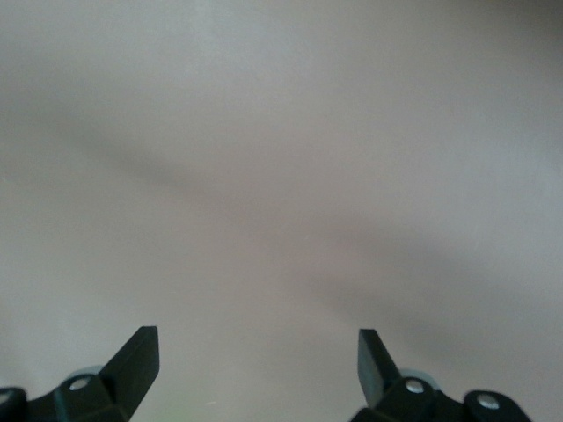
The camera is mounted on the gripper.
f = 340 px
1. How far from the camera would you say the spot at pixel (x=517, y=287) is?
451 millimeters.
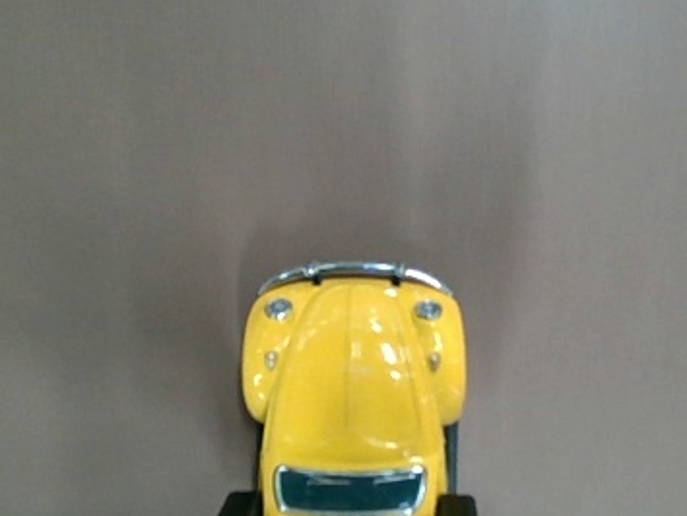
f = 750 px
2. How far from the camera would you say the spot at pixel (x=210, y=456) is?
173 millimeters.
